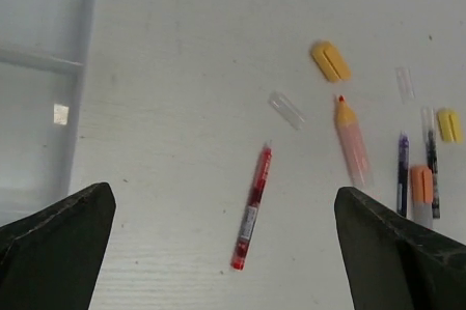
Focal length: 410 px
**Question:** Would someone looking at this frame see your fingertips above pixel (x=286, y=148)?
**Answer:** no

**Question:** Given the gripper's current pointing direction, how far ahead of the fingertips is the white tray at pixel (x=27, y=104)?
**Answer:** ~4.9 inches

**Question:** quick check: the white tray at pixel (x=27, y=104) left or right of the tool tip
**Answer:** left

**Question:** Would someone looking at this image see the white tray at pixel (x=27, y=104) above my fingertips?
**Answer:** yes

